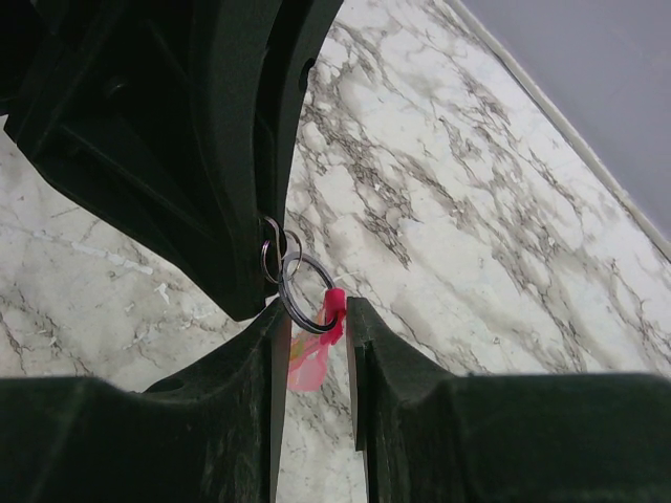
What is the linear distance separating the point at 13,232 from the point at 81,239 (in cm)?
4.6

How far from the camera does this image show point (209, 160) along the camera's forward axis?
93 millimetres

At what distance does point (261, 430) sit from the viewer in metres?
0.086

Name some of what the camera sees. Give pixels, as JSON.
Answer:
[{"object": "pink strip", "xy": [305, 364]}]

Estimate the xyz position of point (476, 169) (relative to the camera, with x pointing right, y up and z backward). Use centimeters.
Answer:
(15.9, 9.6, -47.0)

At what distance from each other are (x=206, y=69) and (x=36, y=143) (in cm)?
6.0

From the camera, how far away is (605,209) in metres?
0.503

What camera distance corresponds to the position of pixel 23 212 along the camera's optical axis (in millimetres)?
310

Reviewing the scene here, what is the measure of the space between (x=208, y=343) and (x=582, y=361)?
1.120ft

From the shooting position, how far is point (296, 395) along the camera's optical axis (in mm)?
304

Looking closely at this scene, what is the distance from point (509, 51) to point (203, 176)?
0.646 meters

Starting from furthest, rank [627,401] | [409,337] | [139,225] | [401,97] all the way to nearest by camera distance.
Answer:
[401,97] → [409,337] → [139,225] → [627,401]

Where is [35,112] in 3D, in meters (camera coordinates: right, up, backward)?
(-0.072, 0.034, -0.097)

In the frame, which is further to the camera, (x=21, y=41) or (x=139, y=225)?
(x=139, y=225)

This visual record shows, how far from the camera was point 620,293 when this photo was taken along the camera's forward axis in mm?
443

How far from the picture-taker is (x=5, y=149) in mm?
329

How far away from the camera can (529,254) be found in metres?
0.433

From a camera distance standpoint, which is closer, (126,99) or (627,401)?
(627,401)
